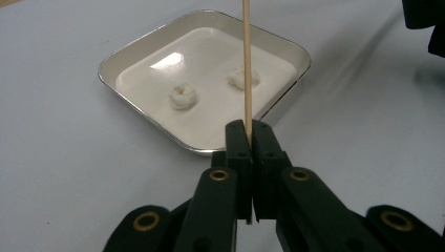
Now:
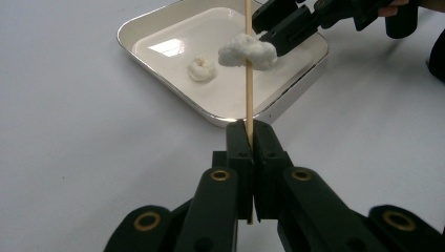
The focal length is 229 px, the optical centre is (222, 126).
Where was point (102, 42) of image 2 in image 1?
[86, 78]
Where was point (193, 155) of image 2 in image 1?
[175, 189]
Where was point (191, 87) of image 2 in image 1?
[172, 116]
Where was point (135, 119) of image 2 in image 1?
[118, 155]
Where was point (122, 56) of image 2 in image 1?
[103, 92]
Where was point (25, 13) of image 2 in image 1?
[14, 56]
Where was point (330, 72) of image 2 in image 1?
[315, 85]
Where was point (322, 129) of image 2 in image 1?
[308, 148]
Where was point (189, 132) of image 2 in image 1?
[171, 165]
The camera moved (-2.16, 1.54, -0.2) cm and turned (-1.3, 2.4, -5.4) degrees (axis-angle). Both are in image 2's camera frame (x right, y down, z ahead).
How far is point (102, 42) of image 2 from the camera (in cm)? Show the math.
Match in image 1: (86, 78)
Lens distortion: small
Corrected for the turn = (86, 78) rotated by (1.3, -2.4, 5.4) degrees = (77, 58)
Shift in x = 77 - 102 = -25 px
Pixels from centre = 77 - 222 = -145 px
Depth = (focal length * move right - pixels from centre * move ahead) / shift = (229 * (-2.16) - (-145) * (-0.2)) / (-25) = (-494.64 - 29) / (-25) = -523.64 / (-25) = 20.9 cm
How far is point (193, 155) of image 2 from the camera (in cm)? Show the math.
Match in image 1: (175, 189)
Lens distortion: small
Corrected for the turn = (175, 189) rotated by (1.3, -2.4, 5.4) degrees = (160, 179)
Shift in x = 160 - 193 = -33 px
Pixels from centre = 160 - 222 = -62 px
Depth = (focal length * move right - pixels from centre * move ahead) / shift = (229 * (-2.16) - (-62) * (-0.2)) / (-33) = (-494.64 - 12.4) / (-33) = -507.04 / (-33) = 15.4 cm
